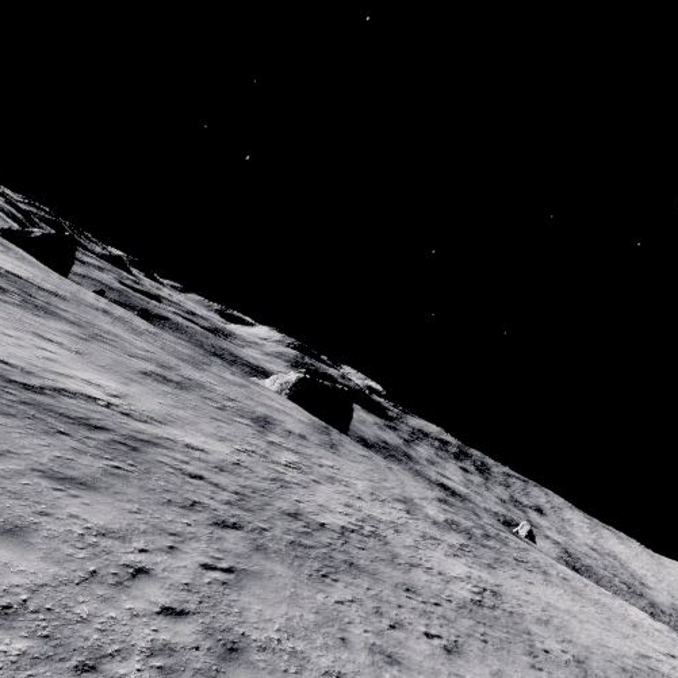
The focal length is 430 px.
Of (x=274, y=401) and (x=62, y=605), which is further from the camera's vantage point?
(x=274, y=401)

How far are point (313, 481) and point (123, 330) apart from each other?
24.6 metres

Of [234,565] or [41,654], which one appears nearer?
[41,654]

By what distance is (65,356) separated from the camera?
19.5m

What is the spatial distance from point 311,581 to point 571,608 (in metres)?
20.4

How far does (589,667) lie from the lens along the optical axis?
1594 cm

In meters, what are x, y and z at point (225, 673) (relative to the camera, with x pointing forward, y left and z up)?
(6.23, 1.72, -5.07)

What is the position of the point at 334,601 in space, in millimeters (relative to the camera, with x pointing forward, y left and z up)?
(10390, 120, -6506)

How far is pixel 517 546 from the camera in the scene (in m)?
35.9

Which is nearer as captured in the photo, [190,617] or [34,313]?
[190,617]

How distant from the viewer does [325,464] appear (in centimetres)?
2779

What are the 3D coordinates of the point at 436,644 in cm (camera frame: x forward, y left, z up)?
(1112, -252, -804)

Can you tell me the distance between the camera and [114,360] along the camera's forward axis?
24.4m

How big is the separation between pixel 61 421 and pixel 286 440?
18.0 m

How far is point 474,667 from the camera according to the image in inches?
434

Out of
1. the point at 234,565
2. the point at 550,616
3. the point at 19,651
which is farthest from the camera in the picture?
the point at 550,616

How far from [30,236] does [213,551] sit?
243 ft

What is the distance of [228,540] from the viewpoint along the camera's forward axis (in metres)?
10.4

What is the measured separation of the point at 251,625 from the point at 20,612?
3879 millimetres

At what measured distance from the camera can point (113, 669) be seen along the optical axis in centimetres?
526

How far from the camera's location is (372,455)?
1773 inches

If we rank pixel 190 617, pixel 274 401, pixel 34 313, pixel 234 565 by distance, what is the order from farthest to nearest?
1. pixel 274 401
2. pixel 34 313
3. pixel 234 565
4. pixel 190 617

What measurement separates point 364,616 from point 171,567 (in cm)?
518
